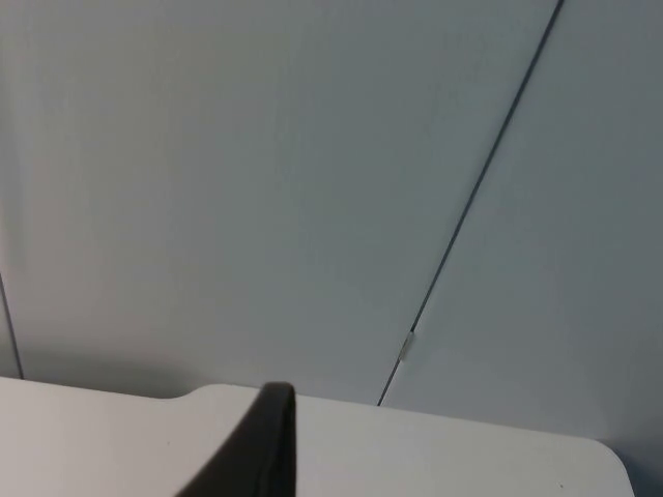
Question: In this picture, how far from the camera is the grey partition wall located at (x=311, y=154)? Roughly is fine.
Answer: 20 in

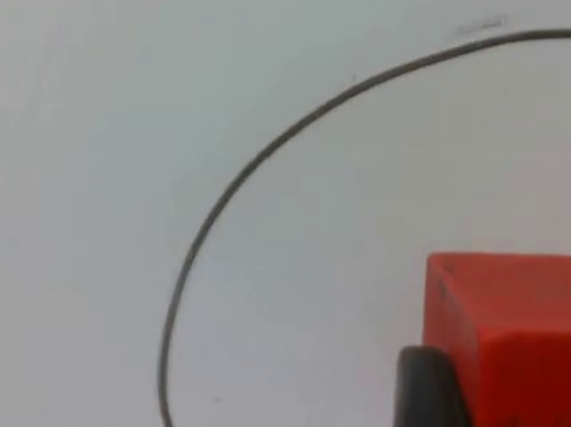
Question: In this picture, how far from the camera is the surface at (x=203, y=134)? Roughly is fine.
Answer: 7 in

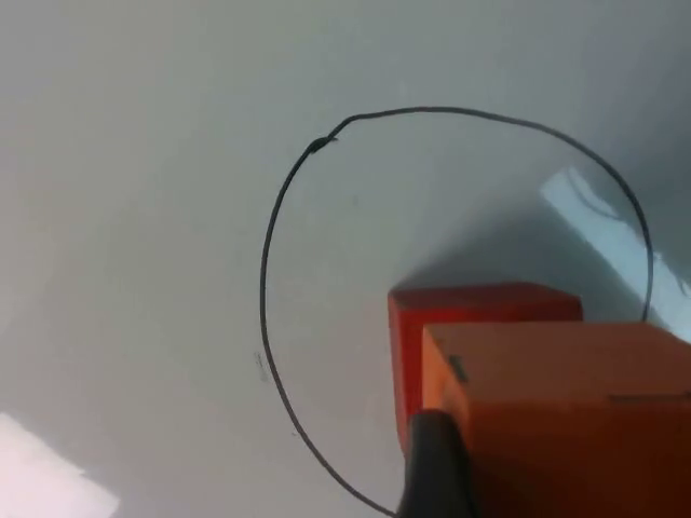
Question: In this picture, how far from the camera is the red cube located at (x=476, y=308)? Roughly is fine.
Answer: 7 in

